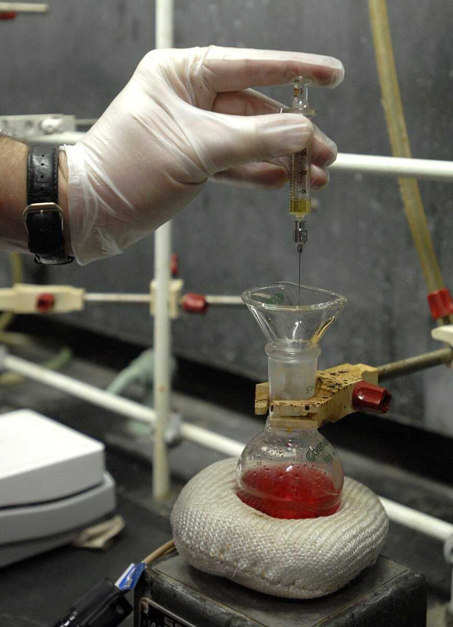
Q: depth from camera for the black watch at (44, 207)
Measure in m.
A: I'd say 0.640 meters.
Q: What distance is the clamp holder at (326, 399) from the camera at (m)?
A: 0.608 meters.
Q: How much jaw opening does the black watch at (44, 207) require (m)?
A: The black watch at (44, 207): about 0.020 meters.
Q: How far does the camera sit from the syringe at (301, 167) (m)?
A: It's about 0.651 meters away.
Q: Can you estimate how far the white latex glove at (186, 140) is from the black watch at (44, 207) (m)?
A: My estimate is 0.089 meters.
